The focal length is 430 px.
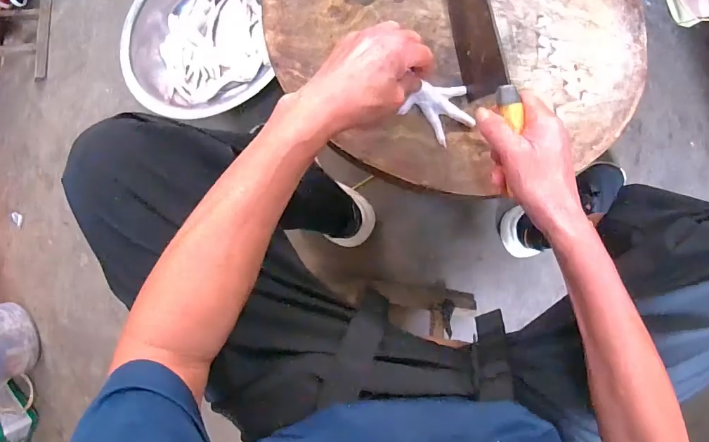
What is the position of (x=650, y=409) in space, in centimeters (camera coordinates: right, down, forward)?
(22.6, 14.3, 25.0)

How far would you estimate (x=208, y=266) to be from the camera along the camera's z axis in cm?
29.1

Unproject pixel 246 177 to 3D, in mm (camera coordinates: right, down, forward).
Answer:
(-79, -32, 306)

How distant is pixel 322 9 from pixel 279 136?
0.207 meters

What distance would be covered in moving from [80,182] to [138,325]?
0.432 feet

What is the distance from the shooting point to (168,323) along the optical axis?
276 millimetres

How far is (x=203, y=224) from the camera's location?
29.3 centimetres

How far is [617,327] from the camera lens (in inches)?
10.93

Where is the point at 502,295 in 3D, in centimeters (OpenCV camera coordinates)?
(27.4, 13.7, 75.9)

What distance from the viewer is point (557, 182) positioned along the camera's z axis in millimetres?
311

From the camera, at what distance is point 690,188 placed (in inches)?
28.95

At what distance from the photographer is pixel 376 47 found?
1.085ft

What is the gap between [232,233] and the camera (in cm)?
29.7

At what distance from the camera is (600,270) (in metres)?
0.294
